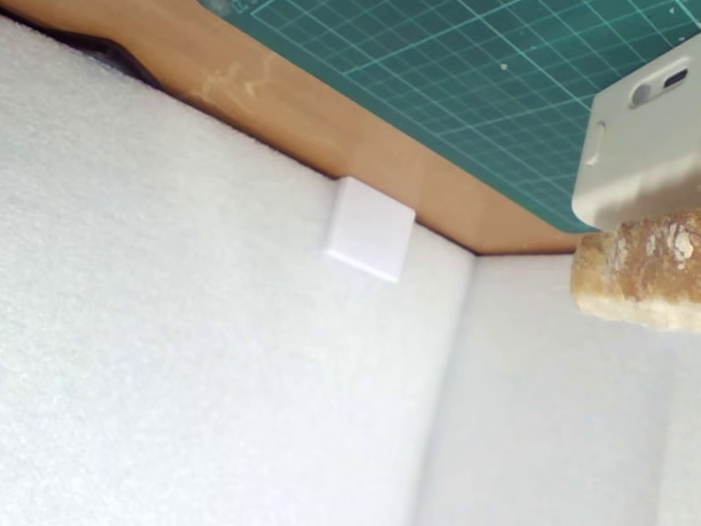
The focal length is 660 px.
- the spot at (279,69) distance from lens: 38.6 cm
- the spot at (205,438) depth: 47.7 cm
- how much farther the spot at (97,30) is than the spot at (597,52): 12.6 cm
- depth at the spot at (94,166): 43.5 cm
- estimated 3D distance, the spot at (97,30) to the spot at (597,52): 29.2 cm
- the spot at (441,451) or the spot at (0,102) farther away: The spot at (441,451)
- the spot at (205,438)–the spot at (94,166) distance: 20.0 cm
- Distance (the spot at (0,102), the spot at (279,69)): 16.8 cm
